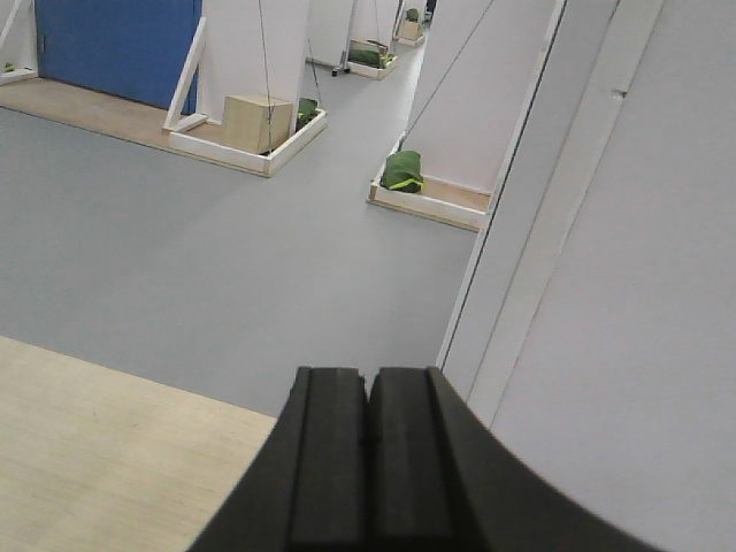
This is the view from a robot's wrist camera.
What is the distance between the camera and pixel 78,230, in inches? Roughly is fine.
79
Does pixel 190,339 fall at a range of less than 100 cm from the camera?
no
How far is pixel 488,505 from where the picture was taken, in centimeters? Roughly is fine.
7
